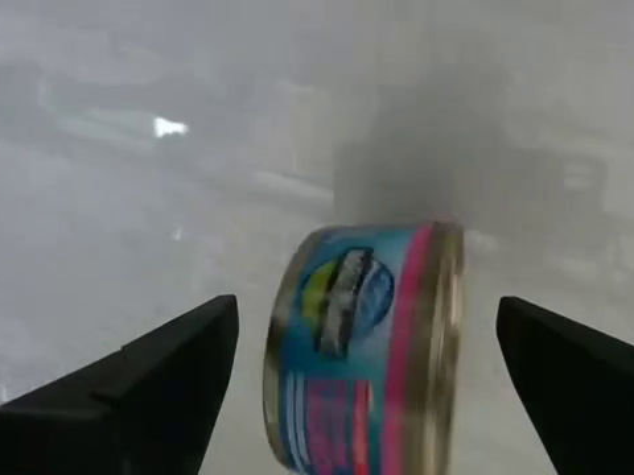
[INFO] camera range to the spot at (363, 367): 10.2cm.
[INFO] d(the spot at (239, 197), the spot at (363, 367)): 10.7cm.
[INFO] camera range to the spot at (239, 197): 18.6cm.
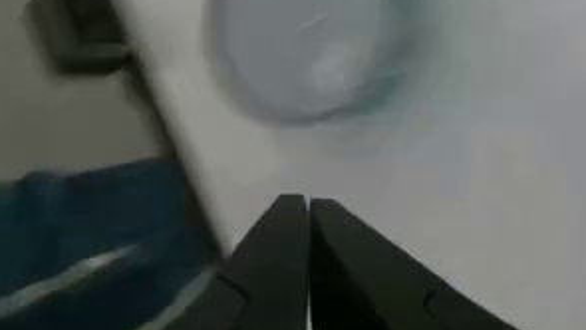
[INFO] camera range to the spot at (293, 267): 7.8cm.
[INFO] d(the spot at (108, 26), the spot at (519, 241)): 22.7cm.
[INFO] camera range to the spot at (519, 241): 25.8cm.
